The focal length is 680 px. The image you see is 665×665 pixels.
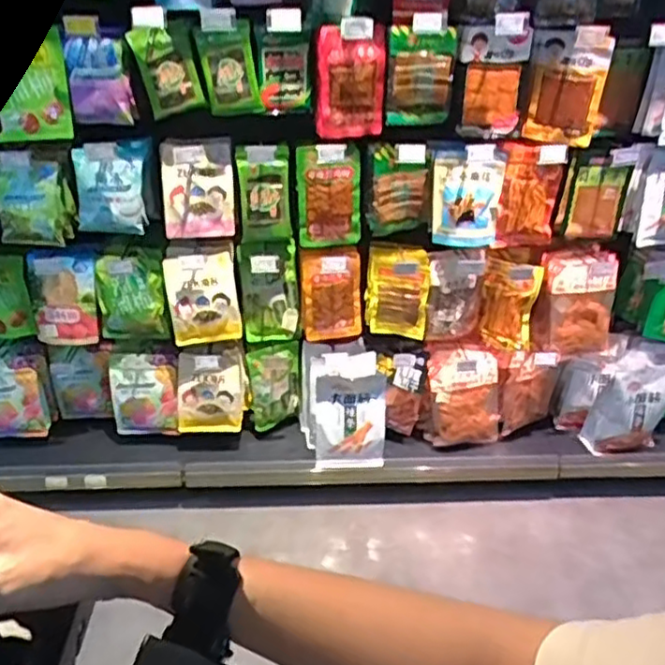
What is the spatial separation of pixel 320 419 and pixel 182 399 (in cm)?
43.3

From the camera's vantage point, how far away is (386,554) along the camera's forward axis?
6.614 ft

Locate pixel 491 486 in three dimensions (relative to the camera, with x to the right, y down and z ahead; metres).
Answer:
(0.517, 0.502, 2.203)

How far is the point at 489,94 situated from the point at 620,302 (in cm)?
88.1

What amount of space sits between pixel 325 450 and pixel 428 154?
37.05 inches

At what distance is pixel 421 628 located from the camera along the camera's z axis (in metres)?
0.394

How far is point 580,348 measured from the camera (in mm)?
2067

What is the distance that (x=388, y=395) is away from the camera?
2.129 metres

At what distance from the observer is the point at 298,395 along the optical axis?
2.244m

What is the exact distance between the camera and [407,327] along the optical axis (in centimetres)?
205.5

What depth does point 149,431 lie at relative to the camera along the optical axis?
7.093 feet

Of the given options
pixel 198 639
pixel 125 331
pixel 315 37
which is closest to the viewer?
pixel 198 639

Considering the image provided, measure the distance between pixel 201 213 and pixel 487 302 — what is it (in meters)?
0.899

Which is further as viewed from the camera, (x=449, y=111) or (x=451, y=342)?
(x=451, y=342)

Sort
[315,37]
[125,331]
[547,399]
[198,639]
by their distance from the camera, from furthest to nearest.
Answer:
[547,399] > [125,331] > [315,37] > [198,639]

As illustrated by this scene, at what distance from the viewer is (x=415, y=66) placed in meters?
1.717

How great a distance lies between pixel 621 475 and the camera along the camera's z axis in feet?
7.163

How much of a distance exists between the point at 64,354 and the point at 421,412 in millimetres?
1134

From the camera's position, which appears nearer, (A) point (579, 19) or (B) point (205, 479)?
(A) point (579, 19)

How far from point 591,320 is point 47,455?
177.2 centimetres

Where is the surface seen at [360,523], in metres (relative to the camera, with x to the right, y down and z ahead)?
(0.086, 0.590, 2.093)

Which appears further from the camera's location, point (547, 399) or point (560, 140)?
point (547, 399)

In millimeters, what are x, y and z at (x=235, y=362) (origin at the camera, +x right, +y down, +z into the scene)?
(-301, 92, 2100)
